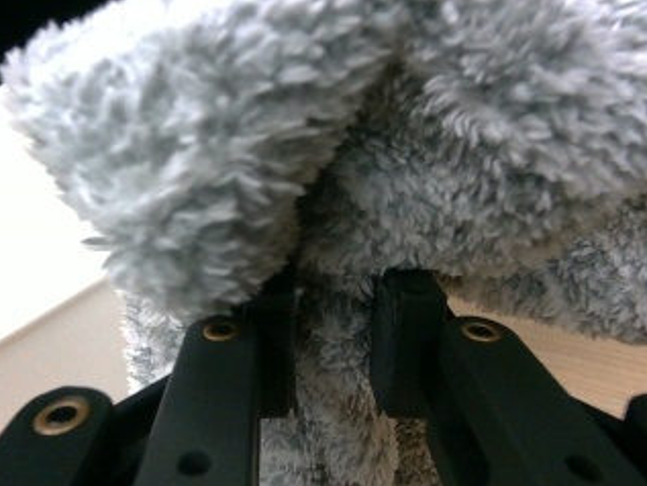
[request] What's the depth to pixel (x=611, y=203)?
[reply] around 7.6 centimetres
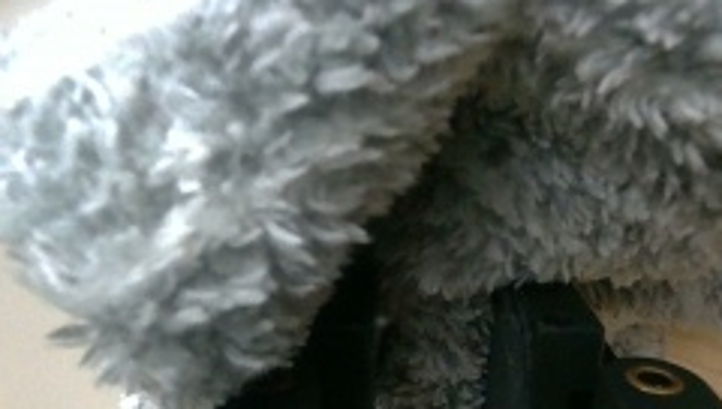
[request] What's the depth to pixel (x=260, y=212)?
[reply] around 6.4 centimetres
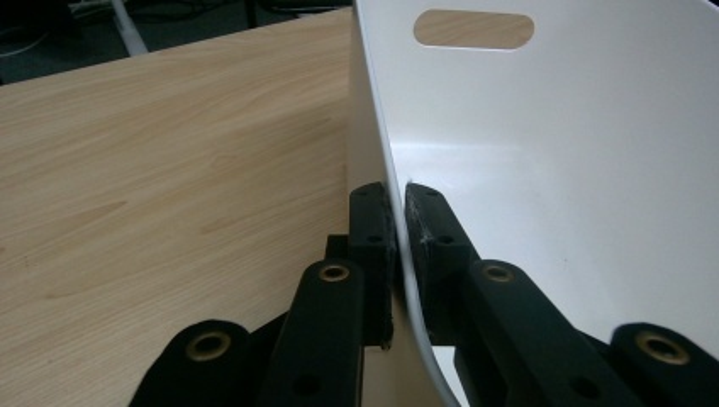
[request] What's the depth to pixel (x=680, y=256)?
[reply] around 21.0 centimetres
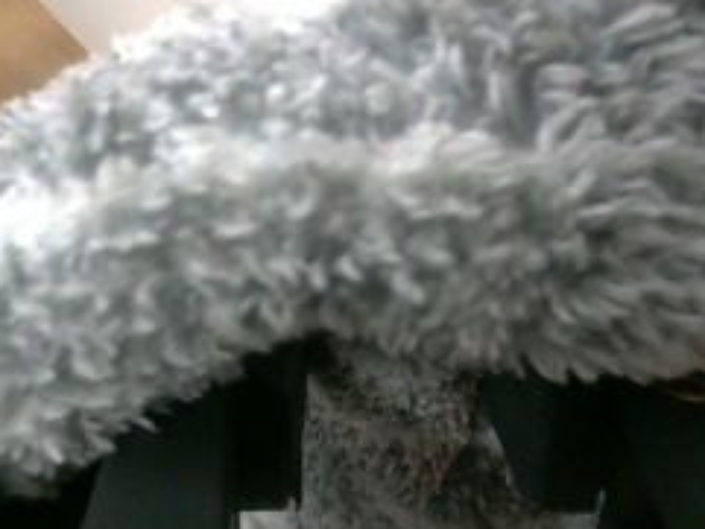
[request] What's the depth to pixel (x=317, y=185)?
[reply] around 6.0 centimetres
